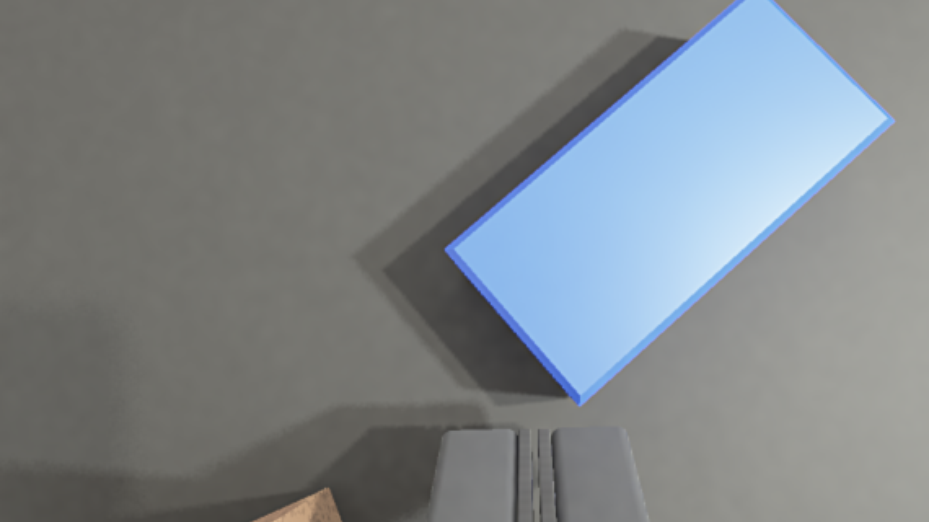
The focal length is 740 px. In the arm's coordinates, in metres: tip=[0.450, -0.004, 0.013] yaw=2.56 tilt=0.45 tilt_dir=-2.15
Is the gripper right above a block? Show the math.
Block: pixel (667, 191)
Spot straight below the gripper: (534, 445)
Error right in the picture ~ 0.026 m
Error up in the picture ~ 0.048 m
Picture right, in the arm's axes = (cos(yaw), sin(yaw)) = (cos(2.56), sin(2.56)) = (-0.836, 0.549)
Picture up, in the arm's axes = (-sin(yaw), cos(yaw)) = (-0.549, -0.836)
Move = error right * picture right + error up * picture up = 0.026 * (-0.836, 0.549) + 0.048 * (-0.549, -0.836) = (-0.048, -0.026) m
Goal = tip + move = (0.450, -0.004) + (-0.048, -0.026) = (0.402, -0.030) m
Length of the move = sqrt((-0.048)**2 + (-0.026)**2) = 0.055 m
Lined up (within 0.02 m)? 0.055 >= 0.02, so no
